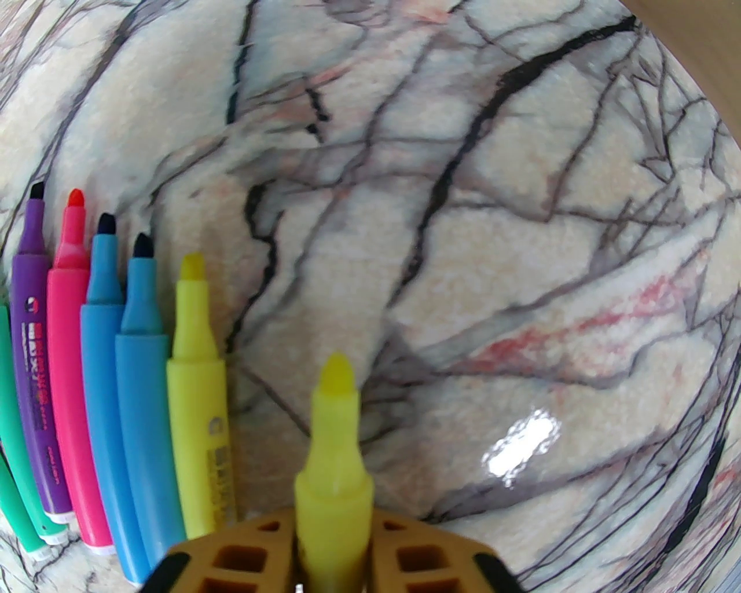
Please say whether the yellow pen seen at (197, 371) appears left or right of the teal-green pen seen at (50, 532) in the photo.
Answer:
Right.
Which side is the yellow pen seen at (197, 371) on compared to the pink pen seen at (65, 293) in the image, right or left?
Answer:
Right.
Does a 0.06 m forward stroke of the gripper carry the fingertips past the pink pen seen at (65, 293)? True or false?
Answer:
True.
Does the yellow pen seen at (197, 371) need to move down or up in the image so that it reaches the teal-green pen seen at (50, 532)?
Answer:
Down.
